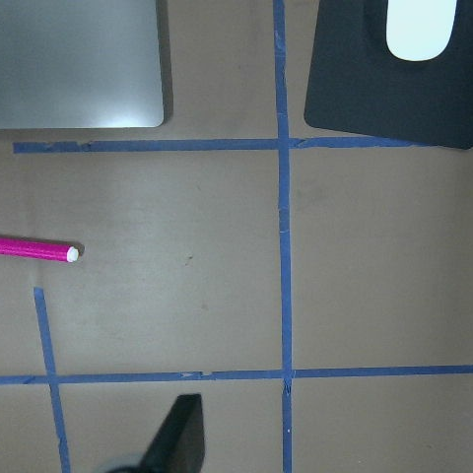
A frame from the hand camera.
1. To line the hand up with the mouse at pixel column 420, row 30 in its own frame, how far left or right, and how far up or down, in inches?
3.4in right / 8.3in up.
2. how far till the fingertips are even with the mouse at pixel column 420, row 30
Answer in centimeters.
~26.4cm.
